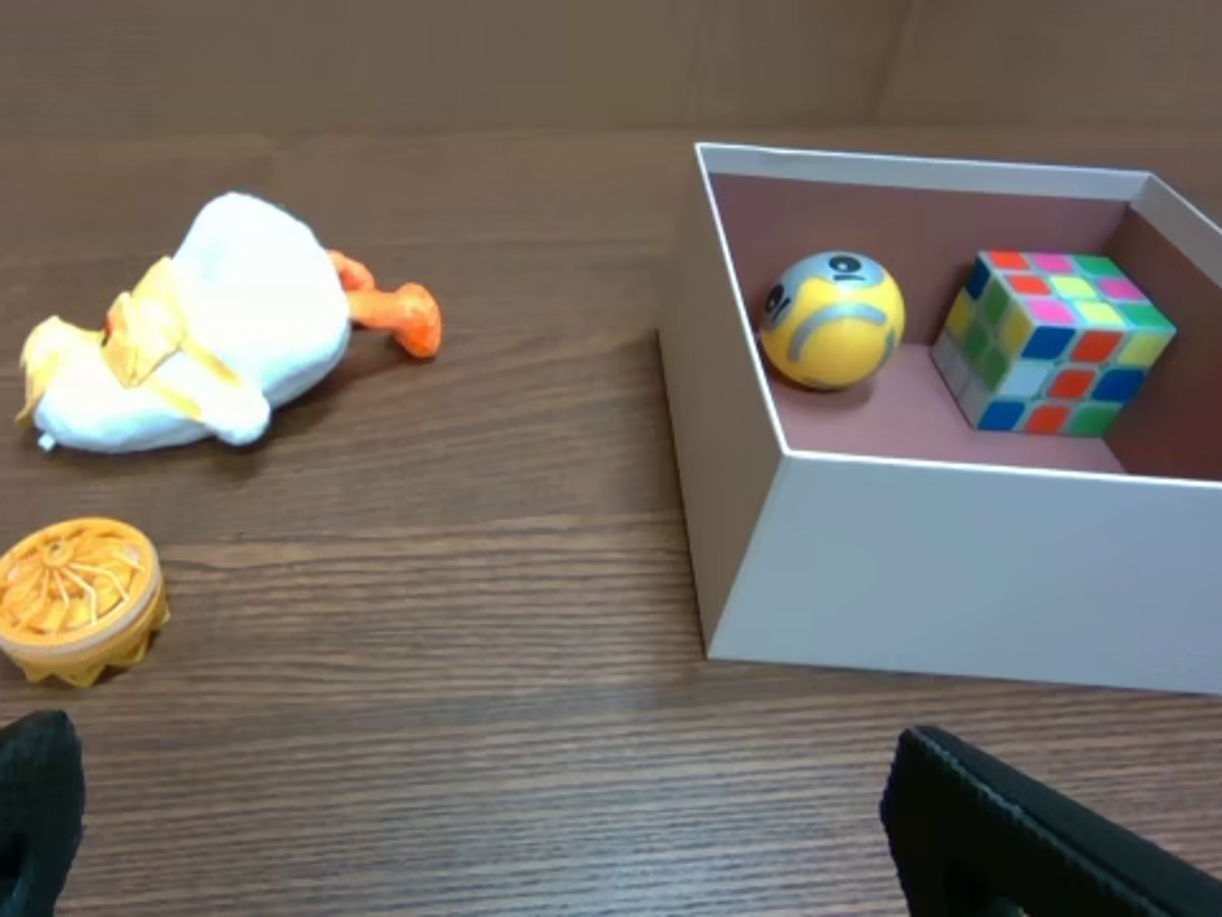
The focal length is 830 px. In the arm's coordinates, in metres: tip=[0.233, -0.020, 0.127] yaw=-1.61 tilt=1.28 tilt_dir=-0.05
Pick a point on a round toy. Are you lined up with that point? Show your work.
Round toy: pixel (833, 306)
Going straight down, the gripper lands: below the picture
Error right in the picture ≈ 0.143 m
Error up in the picture ≈ 0.241 m
Picture right, in the arm's axes = (cos(yaw), sin(yaw)) = (cos(-1.61), sin(-1.61)) = (-0.039, -0.999)
Picture up, in the arm's axes = (-sin(yaw), cos(yaw)) = (0.999, -0.039)
Move = error right × picture right + error up × picture up = 0.143 × (-0.039, -0.999) + 0.241 × (0.999, -0.039) = (0.235, -0.152) m
Goal = tip + move = (0.233, -0.020) + (0.235, -0.152) = (0.468, -0.172) m
Length of the move = √(0.235² + (-0.152)²) = 0.280 m
Lined up (within 0.02 m)? 0.280 ≥ 0.02, so no
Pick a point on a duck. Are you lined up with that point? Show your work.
Duck: pixel (217, 342)
Going straight down, the gripper lands: below the picture
Error right in the picture ≈ -0.096 m
Error up in the picture ≈ 0.203 m
Picture right, in the arm's axes = (cos(yaw), sin(yaw)) = (cos(-1.61), sin(-1.61)) = (-0.039, -0.999)
Picture up, in the arm's axes = (-sin(yaw), cos(yaw)) = (0.999, -0.039)
Move = error right × picture right + error up × picture up = -0.096 × (-0.039, -0.999) + 0.203 × (0.999, -0.039) = (0.207, 0.088) m
Goal = tip + move = (0.233, -0.020) + (0.207, 0.088) = (0.440, 0.068) m
Length of the move = √(0.207² + 0.088²) = 0.225 m
Lined up (within 0.02 m)? 0.225 ≥ 0.02, so no
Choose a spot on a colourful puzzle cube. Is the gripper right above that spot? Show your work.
Colourful puzzle cube: pixel (1055, 340)
Going straight down, the gripper lands: below the picture
Error right in the picture ≈ 0.226 m
Error up in the picture ≈ 0.224 m
Picture right, in the arm's axes = (cos(yaw), sin(yaw)) = (cos(-1.61), sin(-1.61)) = (-0.039, -0.999)
Picture up, in the arm's axes = (-sin(yaw), cos(yaw)) = (0.999, -0.039)
Move = error right × picture right + error up × picture up = 0.226 × (-0.039, -0.999) + 0.224 × (0.999, -0.039) = (0.215, -0.235) m
Goal = tip + move = (0.233, -0.020) + (0.215, -0.235) = (0.448, -0.255) m
Length of the move = √(0.215² + (-0.235)²) = 0.319 m
Lined up (within 0.02 m)? 0.319 ≥ 0.02, so no
